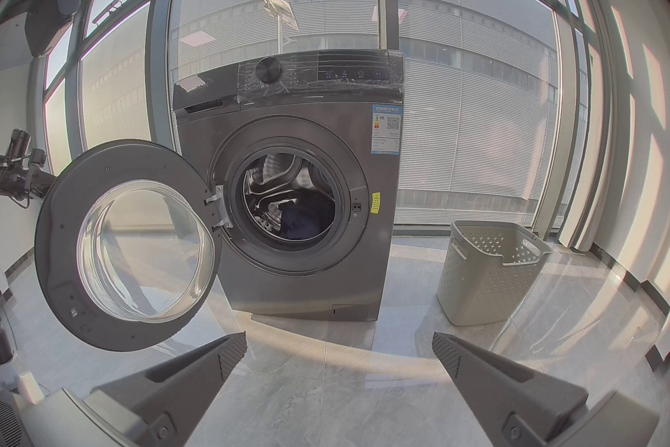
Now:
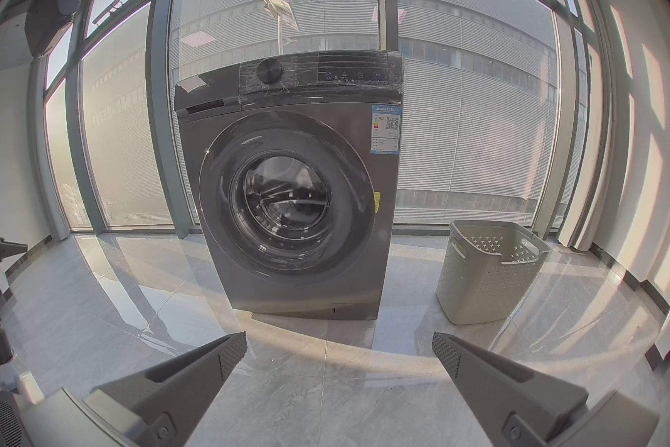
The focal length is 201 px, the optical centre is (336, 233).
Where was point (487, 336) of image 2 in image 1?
[488, 337]
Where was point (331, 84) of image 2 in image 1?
[331, 83]
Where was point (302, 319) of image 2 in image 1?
[302, 320]
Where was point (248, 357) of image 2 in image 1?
[248, 357]
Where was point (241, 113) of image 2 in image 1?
[240, 113]
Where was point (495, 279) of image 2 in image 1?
[496, 280]
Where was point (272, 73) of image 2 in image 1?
[272, 72]
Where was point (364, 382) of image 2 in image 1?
[364, 383]
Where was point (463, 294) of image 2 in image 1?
[463, 295]
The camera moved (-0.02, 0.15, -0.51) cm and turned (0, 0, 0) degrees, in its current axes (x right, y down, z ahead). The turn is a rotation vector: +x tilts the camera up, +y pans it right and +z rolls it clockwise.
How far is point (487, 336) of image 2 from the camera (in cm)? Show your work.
Match in image 1: (488, 337)
Lens distortion: too large to triangulate
Depth by eye: about 61.0 cm
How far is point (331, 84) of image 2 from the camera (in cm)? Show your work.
Match in image 1: (331, 83)
Lens distortion: too large to triangulate
Depth by eye: about 36.6 cm
